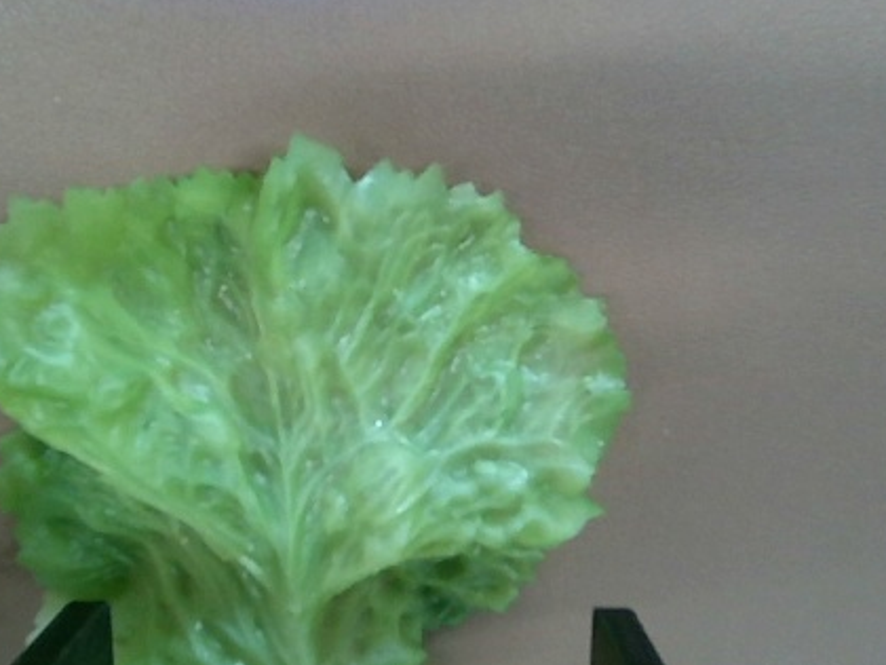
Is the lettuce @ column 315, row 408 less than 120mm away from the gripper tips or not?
yes

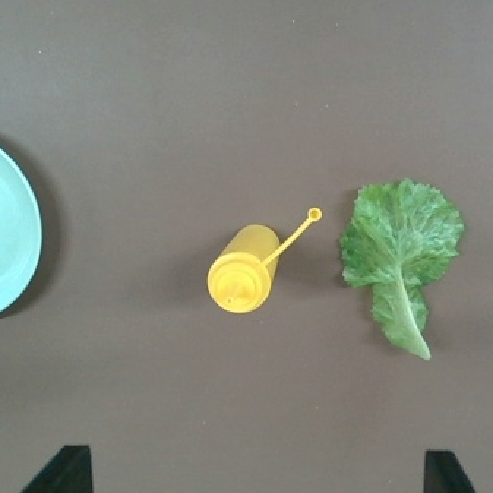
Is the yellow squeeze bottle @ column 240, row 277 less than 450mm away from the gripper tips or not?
yes

